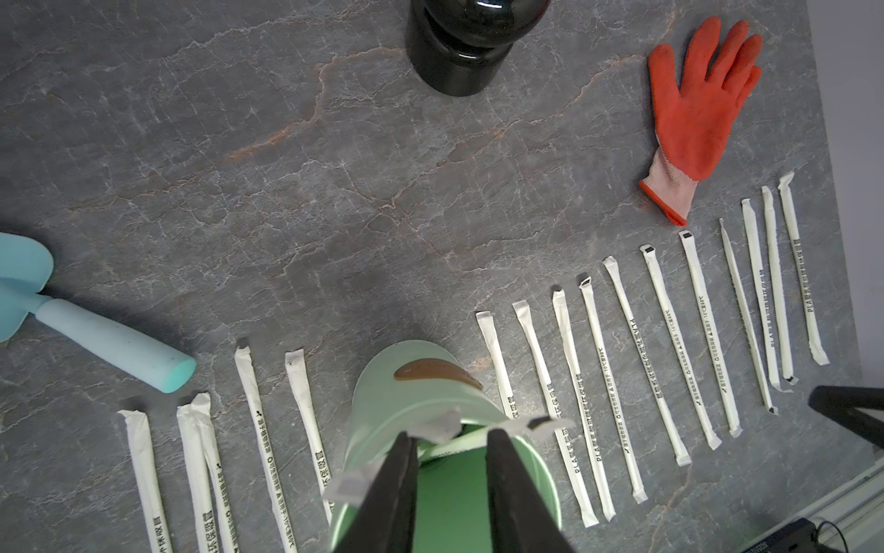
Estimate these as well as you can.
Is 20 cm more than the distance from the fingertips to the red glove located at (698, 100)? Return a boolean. False
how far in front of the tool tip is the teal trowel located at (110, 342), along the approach 10.6 cm.
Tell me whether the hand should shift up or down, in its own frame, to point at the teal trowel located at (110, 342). Down.
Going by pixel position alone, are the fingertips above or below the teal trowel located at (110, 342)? Below.
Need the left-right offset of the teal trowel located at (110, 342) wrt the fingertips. Left: 22.9 cm.
